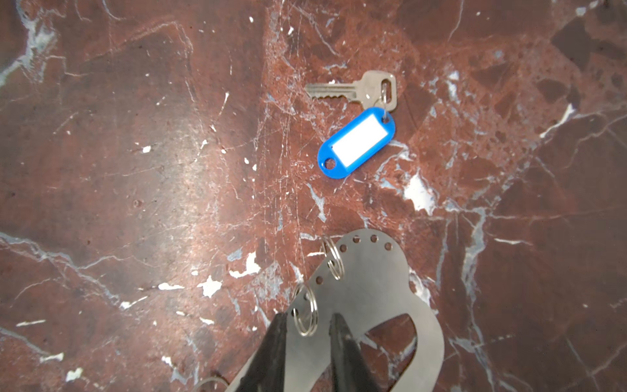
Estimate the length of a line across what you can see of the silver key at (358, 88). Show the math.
True span ≈ 5.3 cm
Edge pixels: (306, 84), (396, 92)
Span in pixels = √((396 − 306)² + (92 − 84)²) = 90 px
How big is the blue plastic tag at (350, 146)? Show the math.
True span ≈ 4.9 cm
Edge pixels: (321, 169), (390, 116)
Span in pixels = √((390 − 321)² + (169 − 116)²) = 87 px
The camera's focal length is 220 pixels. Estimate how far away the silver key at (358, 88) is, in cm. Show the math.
Distance = focal length × true span ÷ span in pixels = 220 × 5.3 ÷ 90 = 13.0 cm
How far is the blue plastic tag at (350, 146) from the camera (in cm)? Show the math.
Distance = focal length × true span ÷ span in pixels = 220 × 4.9 ÷ 87 = 12.4 cm
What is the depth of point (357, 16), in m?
0.137
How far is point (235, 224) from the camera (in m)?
0.123
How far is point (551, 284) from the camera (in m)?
0.118
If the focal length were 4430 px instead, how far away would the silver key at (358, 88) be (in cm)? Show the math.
Distance = focal length × true span ÷ span in pixels = 4430 × 5.3 ÷ 90 = 260.9 cm
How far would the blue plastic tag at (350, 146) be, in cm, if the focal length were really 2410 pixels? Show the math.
Distance = focal length × true span ÷ span in pixels = 2410 × 4.9 ÷ 87 = 135.7 cm
